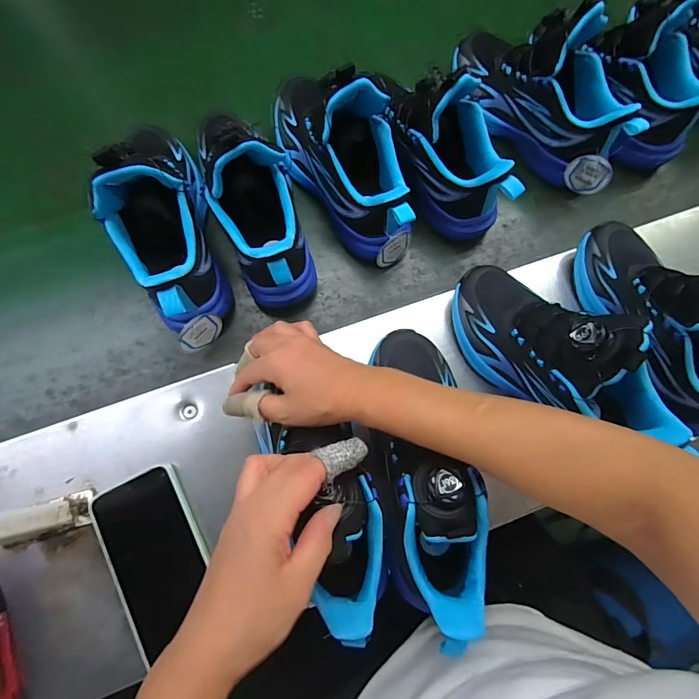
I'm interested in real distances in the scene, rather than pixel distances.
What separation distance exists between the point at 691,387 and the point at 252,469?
37.1 cm

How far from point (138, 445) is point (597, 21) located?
0.633 metres

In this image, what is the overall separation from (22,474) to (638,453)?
50.2 centimetres

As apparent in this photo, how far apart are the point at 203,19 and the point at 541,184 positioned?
514mm

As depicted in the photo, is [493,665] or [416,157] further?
[416,157]

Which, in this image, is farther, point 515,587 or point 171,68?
point 171,68

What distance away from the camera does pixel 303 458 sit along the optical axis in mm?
279

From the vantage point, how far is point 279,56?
55.3cm

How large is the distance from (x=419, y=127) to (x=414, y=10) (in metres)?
0.315

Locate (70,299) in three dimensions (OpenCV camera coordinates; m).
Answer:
(-0.311, -0.056, 0.475)

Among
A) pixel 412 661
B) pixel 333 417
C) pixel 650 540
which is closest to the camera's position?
pixel 650 540

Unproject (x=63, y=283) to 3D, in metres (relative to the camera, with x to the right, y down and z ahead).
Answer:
(-0.322, -0.075, 0.480)

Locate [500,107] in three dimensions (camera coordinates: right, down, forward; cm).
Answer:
(18.9, -30.0, 49.9)

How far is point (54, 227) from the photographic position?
500 millimetres

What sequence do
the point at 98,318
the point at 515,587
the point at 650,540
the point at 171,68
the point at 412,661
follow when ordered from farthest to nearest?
the point at 171,68 → the point at 98,318 → the point at 515,587 → the point at 412,661 → the point at 650,540

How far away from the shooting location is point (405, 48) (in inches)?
21.79

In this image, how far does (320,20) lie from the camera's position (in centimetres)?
56.9

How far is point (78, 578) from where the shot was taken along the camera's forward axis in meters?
0.388

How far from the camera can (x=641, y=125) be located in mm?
404

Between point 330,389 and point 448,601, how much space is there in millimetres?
167

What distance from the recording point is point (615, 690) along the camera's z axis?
0.210m

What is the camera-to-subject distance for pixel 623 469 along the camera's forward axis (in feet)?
0.738

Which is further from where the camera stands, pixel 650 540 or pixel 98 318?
pixel 98 318
